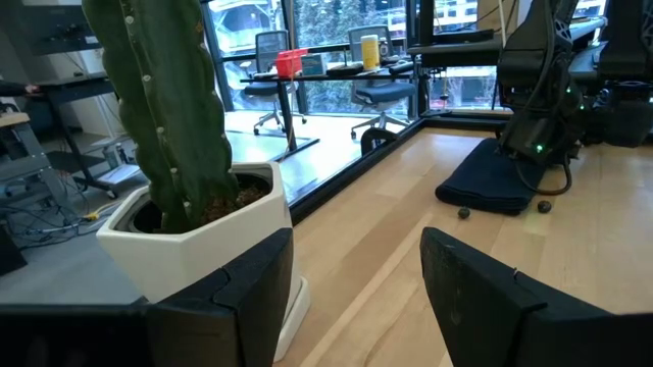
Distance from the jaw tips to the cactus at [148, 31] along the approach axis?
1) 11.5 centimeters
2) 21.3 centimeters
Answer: 1
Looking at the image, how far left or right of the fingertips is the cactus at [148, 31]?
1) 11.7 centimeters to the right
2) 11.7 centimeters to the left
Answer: 2
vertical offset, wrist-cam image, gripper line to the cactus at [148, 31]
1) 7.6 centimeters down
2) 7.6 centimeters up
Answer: 2
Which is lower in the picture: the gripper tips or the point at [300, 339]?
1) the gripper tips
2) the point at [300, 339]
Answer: 2
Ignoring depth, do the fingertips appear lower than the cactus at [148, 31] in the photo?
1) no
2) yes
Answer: 2
